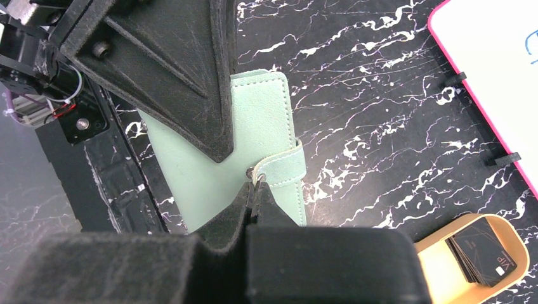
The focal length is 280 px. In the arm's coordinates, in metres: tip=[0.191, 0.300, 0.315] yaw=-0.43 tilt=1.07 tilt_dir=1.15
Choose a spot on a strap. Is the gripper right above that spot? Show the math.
Strap: at (283, 167)
Spot straight below the gripper: (263, 202)
Error right in the image ≈ 0.015 m
Error up in the image ≈ 0.010 m
Image right, in the arm's axes = (cos(yaw), sin(yaw)) = (cos(-0.43), sin(-0.43)) = (0.909, -0.417)
Image up, in the arm's axes = (-sin(yaw), cos(yaw)) = (0.417, 0.909)
Move = error right × image right + error up × image up = 0.015 × (0.909, -0.417) + 0.010 × (0.417, 0.909) = (0.018, 0.003) m
Target = tip + move = (0.191, 0.300) + (0.018, 0.003) = (0.209, 0.303) m
Distance to move = √(0.018² + 0.003²) = 0.018 m
Lined up (within 0.02 m)? 0.018 < 0.02, so yes
